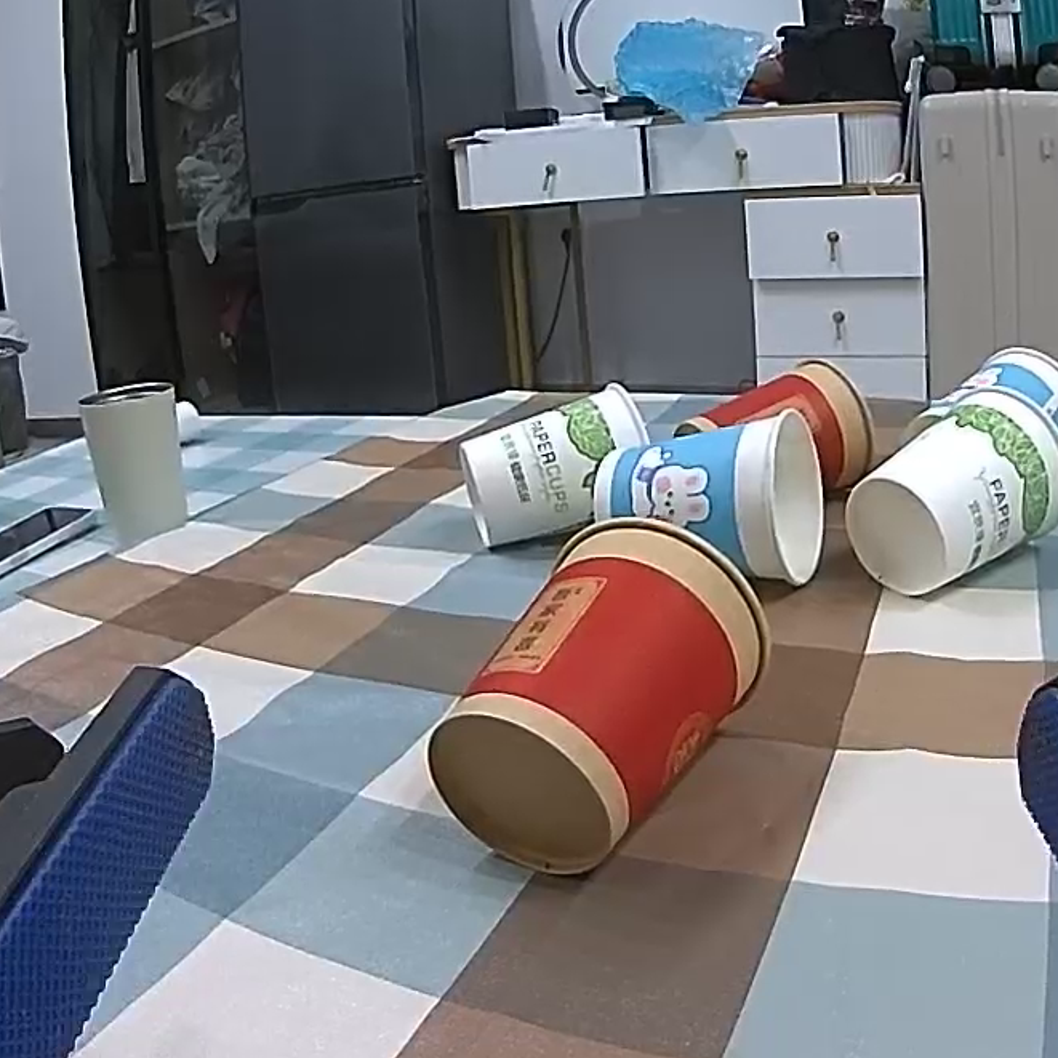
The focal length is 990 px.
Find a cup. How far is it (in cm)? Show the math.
Pixel: (530, 479)
Edges: (471, 503), (645, 436)
Size in the image = √((645 − 471)² + (503 − 436)²) = 186 px
Real size ≈ 8.9 cm
Distance from the camera = focal length × real size / size in the image = 990 × 8.9 / 186 = 47.4 cm
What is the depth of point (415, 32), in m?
2.100
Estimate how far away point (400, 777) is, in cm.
28.6
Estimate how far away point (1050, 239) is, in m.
1.713
